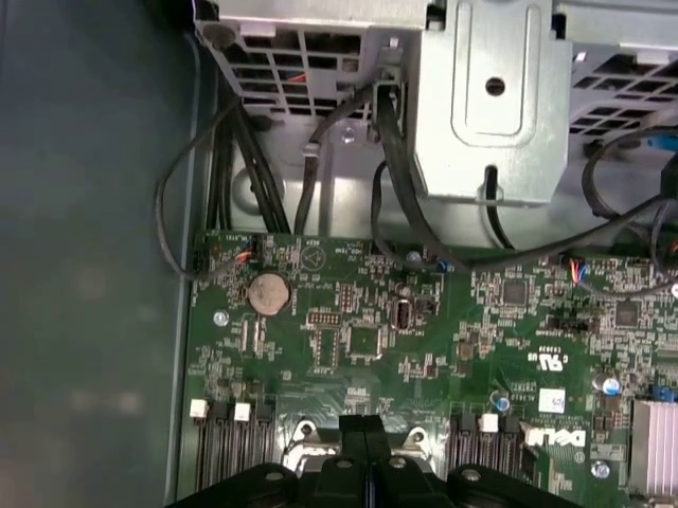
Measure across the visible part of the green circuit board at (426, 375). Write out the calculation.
Real span ≈ 23.4 cm
Opposite edges: (186, 363), (649, 387)
Span in the image = √((649 - 186)² + (387 - 363)²) = 464 px
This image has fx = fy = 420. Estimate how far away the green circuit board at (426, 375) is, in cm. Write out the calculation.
Distance from the camera = focal length · real span / span in the image = 420 · 23.4 / 464 = 21.2 cm
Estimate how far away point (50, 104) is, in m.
0.104
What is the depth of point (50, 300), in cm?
11.2
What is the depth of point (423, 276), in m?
0.211
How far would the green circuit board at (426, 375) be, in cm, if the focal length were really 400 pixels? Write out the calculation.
Distance from the camera = focal length · real span / span in the image = 400 · 23.4 / 464 = 20.2 cm
